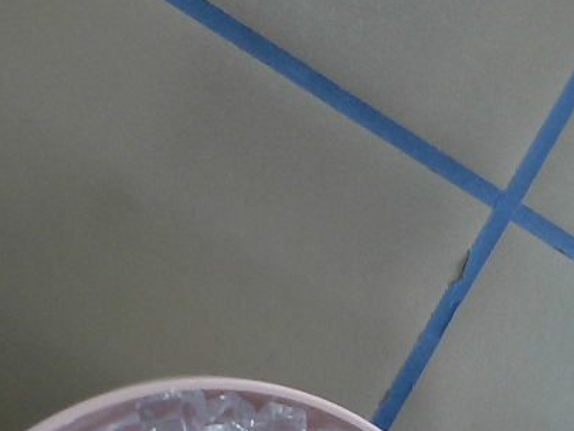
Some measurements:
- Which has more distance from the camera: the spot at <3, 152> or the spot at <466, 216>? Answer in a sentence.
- Depth comparison of the spot at <466, 216> and the spot at <3, 152>: the farther is the spot at <466, 216>.
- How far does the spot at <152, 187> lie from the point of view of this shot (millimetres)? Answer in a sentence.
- The spot at <152, 187> is at a depth of 296mm.
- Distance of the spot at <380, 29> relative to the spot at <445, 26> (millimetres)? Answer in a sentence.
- A straight line from the spot at <445, 26> to the spot at <380, 29> would be 32mm long.
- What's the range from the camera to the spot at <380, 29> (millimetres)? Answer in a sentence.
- Seen from the camera, the spot at <380, 29> lies at a depth of 320mm.
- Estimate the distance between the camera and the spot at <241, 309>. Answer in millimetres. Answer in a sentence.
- Seen from the camera, the spot at <241, 309> lies at a depth of 304mm.
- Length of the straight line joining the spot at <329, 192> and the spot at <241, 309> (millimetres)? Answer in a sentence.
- The straight-line distance between the spot at <329, 192> and the spot at <241, 309> is 69mm.
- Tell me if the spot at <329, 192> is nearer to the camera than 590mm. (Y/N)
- Y
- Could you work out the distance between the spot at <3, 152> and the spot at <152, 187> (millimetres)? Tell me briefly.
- Straight-line distance, the spot at <3, 152> to the spot at <152, 187>: 67mm.
